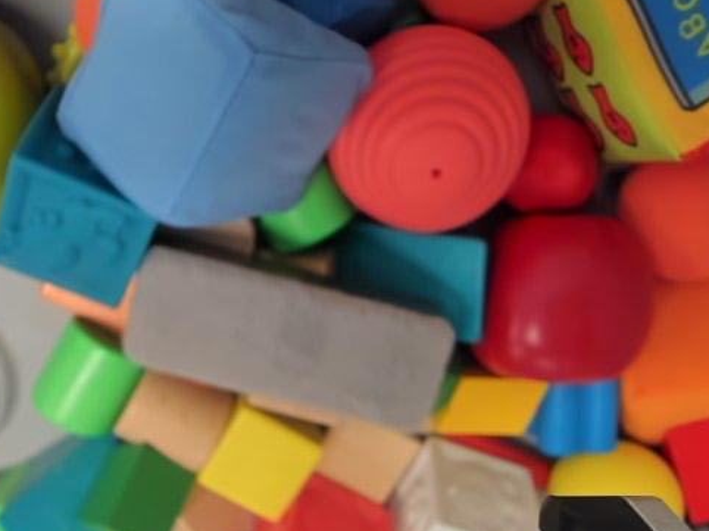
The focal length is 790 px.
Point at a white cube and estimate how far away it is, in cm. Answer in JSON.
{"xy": [465, 509], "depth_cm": 34.8}
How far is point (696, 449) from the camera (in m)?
0.36
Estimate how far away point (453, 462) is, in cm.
37.0
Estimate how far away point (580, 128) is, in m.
0.32
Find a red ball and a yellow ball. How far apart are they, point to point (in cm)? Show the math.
Red ball: at (556, 178), depth ≈ 31.4 cm
Yellow ball: at (633, 469), depth ≈ 35.6 cm
Gap across the image ≈ 13.3 cm
Depth gap = 35.6 − 31.4 = 4.2 cm
Straight-line distance = √(gap across the image² + depth gap²) = √(13.3² + 4.2²) = 13.9 cm
